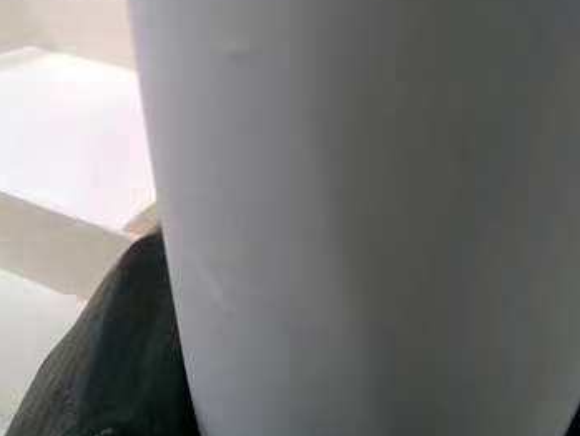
The spot at (83, 413) is how far from the camera? Tell me briefly.

58 mm, roughly.

What's the distance from my viewpoint to the spot at (47, 380)? Answer in a sentence.

The spot at (47, 380) sits about 64 mm away.

Compute the depth of the spot at (535, 45) in camera coordinates. Tell me briefly.

Maybe 44 mm.

distance the spot at (524, 60) and the spot at (47, 380)
Tell me briefly.

Just about 50 mm.

From the camera, how far is the spot at (42, 396)? Tell me briefly.

Looks like 62 mm.

How far does the spot at (42, 396) sit from the spot at (112, 312)? Answer in a sentence.

My estimate is 9 mm.

Give the 3D distance separating the spot at (173, 340) and the spot at (83, 413). Answer in a sentence.

My estimate is 10 mm.

